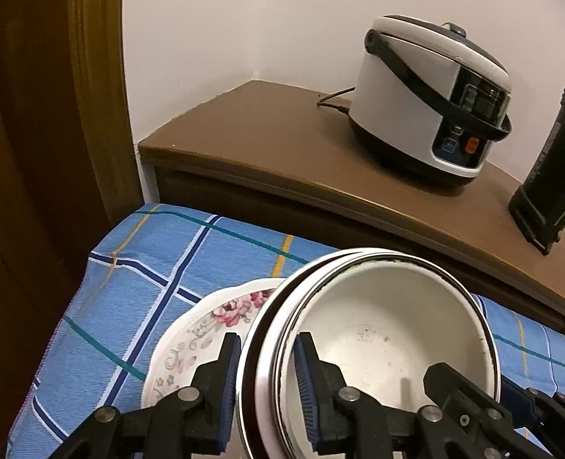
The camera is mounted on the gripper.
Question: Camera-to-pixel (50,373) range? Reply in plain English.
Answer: Roughly 0.140 m from the viewpoint.

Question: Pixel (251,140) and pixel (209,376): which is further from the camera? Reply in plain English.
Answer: Pixel (251,140), it's more distant.

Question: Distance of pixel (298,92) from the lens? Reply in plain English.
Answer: Somewhere near 0.545 m.

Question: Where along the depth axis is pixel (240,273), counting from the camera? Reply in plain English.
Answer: I'd say 0.236 m.

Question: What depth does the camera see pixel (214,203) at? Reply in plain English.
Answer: Around 0.334 m.

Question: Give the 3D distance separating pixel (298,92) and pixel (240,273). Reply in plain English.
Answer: Approximately 0.460 m.

